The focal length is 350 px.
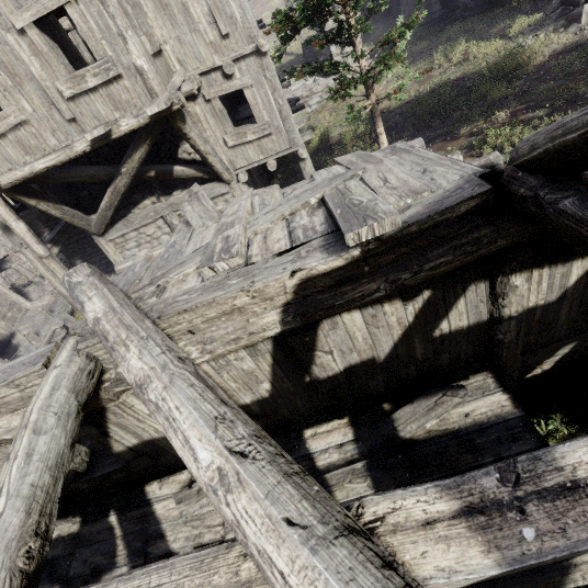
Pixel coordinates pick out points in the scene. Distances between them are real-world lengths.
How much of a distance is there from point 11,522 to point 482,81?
693 inches

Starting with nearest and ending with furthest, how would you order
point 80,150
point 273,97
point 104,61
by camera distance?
point 104,61
point 80,150
point 273,97

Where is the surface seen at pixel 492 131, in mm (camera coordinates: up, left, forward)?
(4664, -5690, 10161)

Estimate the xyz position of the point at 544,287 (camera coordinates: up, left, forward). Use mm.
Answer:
(68, -2989, 4149)

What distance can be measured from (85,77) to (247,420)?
836cm

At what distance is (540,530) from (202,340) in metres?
3.09

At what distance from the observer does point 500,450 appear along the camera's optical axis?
430cm

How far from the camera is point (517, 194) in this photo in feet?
10.1

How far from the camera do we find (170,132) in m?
10.1

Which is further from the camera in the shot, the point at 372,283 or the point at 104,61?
the point at 104,61

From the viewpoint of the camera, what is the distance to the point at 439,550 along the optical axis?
1.48 metres

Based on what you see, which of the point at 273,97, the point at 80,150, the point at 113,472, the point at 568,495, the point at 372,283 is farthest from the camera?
the point at 273,97

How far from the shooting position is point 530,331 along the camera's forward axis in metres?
4.66

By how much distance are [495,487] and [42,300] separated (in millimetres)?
22493

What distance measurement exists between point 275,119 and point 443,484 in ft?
34.8

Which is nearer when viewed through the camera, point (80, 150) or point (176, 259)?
point (176, 259)

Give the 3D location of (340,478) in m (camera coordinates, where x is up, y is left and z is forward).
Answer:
(-2.48, -0.63, 4.63)

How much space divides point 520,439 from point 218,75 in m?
10.4

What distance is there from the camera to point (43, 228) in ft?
46.5

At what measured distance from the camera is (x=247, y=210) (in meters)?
5.01

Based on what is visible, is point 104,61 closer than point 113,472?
No

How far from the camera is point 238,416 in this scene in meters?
2.02

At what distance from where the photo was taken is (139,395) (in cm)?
237
